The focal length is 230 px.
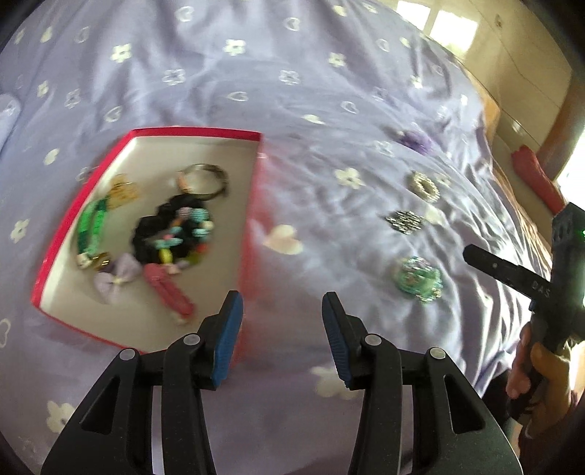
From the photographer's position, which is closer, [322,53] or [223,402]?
[223,402]

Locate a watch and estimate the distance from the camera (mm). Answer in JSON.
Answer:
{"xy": [205, 179], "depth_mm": 256}

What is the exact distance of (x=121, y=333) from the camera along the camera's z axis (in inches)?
5.59

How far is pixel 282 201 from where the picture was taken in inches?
10.02

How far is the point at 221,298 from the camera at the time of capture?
18.0cm

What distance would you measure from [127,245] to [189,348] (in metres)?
0.174

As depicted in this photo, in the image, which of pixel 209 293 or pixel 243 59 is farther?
pixel 243 59

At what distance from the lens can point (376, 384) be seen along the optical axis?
0.054m

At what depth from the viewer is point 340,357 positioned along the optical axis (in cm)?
7.7

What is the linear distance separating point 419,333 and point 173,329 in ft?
0.723

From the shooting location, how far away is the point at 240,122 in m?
0.325

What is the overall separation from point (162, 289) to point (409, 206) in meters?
0.324

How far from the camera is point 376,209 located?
0.273 m

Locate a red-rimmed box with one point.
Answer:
(252,205)

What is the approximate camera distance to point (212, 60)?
33.3cm

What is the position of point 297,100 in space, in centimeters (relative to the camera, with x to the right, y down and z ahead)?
(3.0, -28.0, 38.7)

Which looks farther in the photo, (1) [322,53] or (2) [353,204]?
(1) [322,53]

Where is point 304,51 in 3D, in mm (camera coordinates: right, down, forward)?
(52, -435, 382)

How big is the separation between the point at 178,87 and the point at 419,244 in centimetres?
48.8
